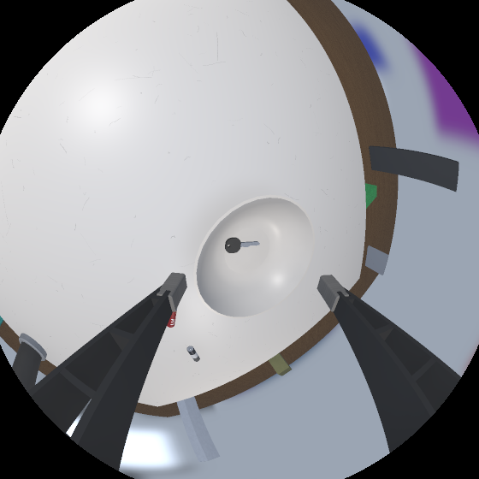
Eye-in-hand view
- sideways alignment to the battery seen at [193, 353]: 10.0 cm to the left
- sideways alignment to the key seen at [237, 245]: 1.5 cm to the left
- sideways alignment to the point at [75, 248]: 21.2 cm to the left
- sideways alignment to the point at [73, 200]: 19.8 cm to the left
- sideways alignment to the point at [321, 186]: 12.9 cm to the right
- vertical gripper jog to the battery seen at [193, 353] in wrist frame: 22.8 cm down
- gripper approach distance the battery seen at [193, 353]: 7.8 cm
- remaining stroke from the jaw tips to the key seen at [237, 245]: 10.7 cm
